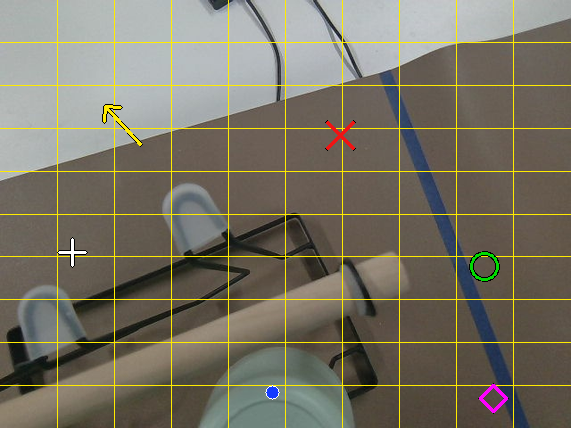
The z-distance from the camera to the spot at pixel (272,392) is fourteen centimetres.
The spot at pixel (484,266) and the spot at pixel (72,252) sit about thirty-one centimetres from each other.
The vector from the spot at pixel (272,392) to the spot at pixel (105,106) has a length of forty-one centimetres.
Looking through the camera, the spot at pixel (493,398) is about twenty-eight centimetres away.
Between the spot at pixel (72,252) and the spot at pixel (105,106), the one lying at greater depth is the spot at pixel (105,106).
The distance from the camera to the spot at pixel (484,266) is thirty centimetres.
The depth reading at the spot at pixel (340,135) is thirty-three centimetres.
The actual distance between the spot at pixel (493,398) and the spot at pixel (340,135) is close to twenty-two centimetres.
